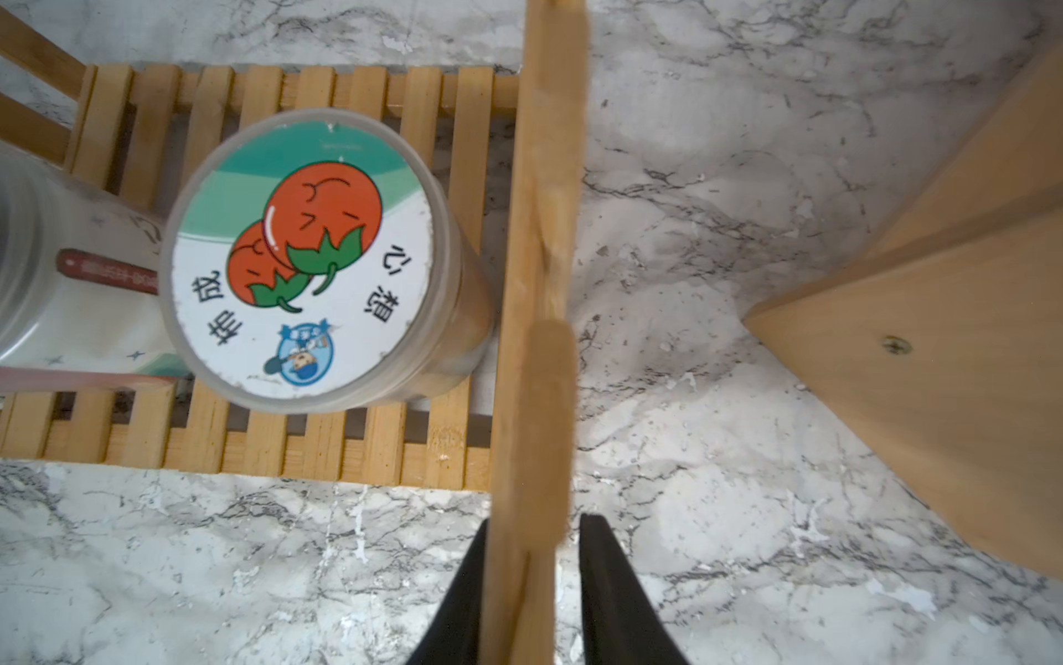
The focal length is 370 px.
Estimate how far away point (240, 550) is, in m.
0.198
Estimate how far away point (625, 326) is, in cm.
20.5
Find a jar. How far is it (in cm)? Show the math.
Pixel: (330, 303)
Opposite edges: (299, 110), (344, 409)
Size in the image = sqrt((344 - 299)^2 + (409 - 110)^2) = 302 px
Real size: about 8.2 cm
Distance from the camera = focal length * real size / size in the image = 370 * 8.2 / 302 = 10.0 cm
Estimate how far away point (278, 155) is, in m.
0.106
